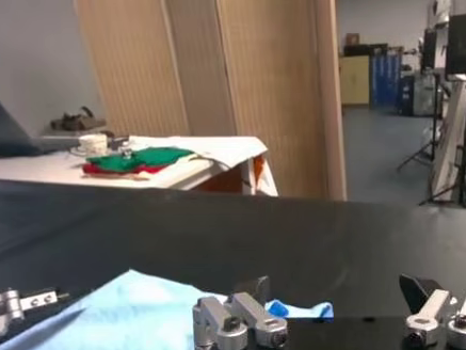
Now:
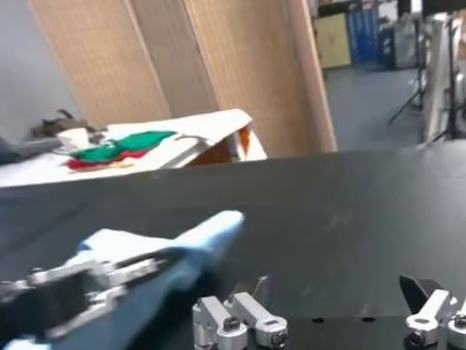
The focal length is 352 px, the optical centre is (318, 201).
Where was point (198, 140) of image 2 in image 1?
[213, 163]
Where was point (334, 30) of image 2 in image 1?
[357, 70]
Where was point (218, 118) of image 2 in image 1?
[234, 144]
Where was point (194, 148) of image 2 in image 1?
[208, 171]
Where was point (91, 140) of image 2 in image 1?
[109, 145]
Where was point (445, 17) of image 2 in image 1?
[465, 78]
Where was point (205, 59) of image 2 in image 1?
[232, 83]
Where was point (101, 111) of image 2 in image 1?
[124, 118]
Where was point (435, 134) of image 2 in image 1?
[443, 187]
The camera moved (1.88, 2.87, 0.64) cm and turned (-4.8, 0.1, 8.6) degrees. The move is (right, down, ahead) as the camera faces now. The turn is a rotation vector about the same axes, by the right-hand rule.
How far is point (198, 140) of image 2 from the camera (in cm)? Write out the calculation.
Match in image 1: (213, 163)
Lens distortion: small
With the camera's turn undone = (213, 163) rotated by (4.8, -0.1, -8.6) degrees = (204, 149)
Disparity in y = 149 - 140 = 9 px, too small to triangulate
Estimated depth ≈ 108.3 cm
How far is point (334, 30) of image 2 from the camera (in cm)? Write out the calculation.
Match in image 1: (357, 70)
Lens distortion: small
With the camera's turn undone = (357, 70) rotated by (4.8, -0.1, -8.6) degrees = (335, 31)
Disparity in x = 335 - 334 = 1 px, too small to triangulate
Estimated depth ≈ 625.1 cm
